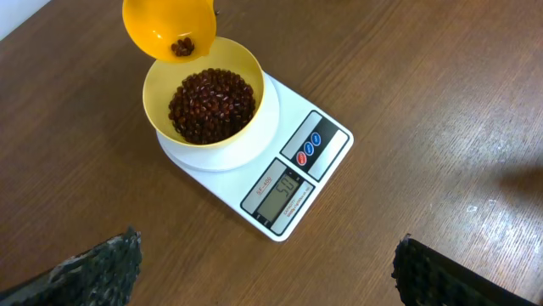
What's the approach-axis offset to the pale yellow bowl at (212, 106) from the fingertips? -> About 220mm.
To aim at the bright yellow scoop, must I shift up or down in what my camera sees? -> Up.
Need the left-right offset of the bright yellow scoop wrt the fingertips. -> Best guess: 85mm to the left.
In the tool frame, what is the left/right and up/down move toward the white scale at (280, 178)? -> Go 9mm to the right and 89mm down.
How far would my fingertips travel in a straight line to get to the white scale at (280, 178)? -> I'd put it at 213mm.
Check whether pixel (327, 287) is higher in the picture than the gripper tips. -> No.
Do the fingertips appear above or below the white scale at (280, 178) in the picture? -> In the picture, the fingertips are below the white scale at (280, 178).
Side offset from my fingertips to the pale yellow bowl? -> About 64mm to the left.
